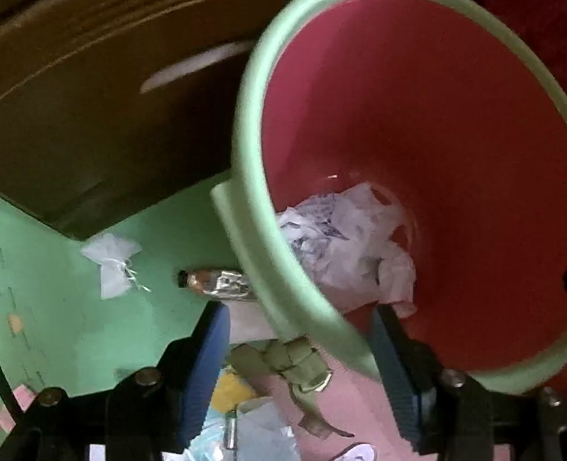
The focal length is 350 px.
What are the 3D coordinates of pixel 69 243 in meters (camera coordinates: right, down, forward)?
(-0.277, 0.019, 0.382)

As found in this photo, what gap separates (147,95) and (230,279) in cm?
21.0

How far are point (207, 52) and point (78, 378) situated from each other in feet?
1.290

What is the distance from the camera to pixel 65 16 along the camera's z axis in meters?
0.136

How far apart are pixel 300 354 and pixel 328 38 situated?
31.8 cm

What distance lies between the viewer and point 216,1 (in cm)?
18.7

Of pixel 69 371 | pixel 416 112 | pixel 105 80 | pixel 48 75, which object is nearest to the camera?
pixel 48 75

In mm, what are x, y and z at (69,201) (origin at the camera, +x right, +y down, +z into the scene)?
(-220, -27, 302)

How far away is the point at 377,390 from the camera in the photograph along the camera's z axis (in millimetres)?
372

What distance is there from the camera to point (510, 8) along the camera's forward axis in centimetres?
19.2

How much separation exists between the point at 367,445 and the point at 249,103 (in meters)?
0.397

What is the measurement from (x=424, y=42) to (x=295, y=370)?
0.352 meters

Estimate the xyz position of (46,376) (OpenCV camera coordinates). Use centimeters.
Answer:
(-30.8, 19.2, 33.8)

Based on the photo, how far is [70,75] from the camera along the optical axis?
0.177 meters

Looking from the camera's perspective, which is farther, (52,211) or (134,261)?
(134,261)

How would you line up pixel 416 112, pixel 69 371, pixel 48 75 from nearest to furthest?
pixel 48 75 < pixel 416 112 < pixel 69 371

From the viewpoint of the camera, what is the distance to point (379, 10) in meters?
0.206

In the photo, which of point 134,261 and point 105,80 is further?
point 134,261

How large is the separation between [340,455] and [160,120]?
413 millimetres

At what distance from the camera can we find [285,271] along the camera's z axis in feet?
0.440

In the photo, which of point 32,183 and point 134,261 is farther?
point 134,261

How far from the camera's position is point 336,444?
1.144 feet

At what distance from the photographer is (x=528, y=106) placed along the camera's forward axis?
0.215 metres
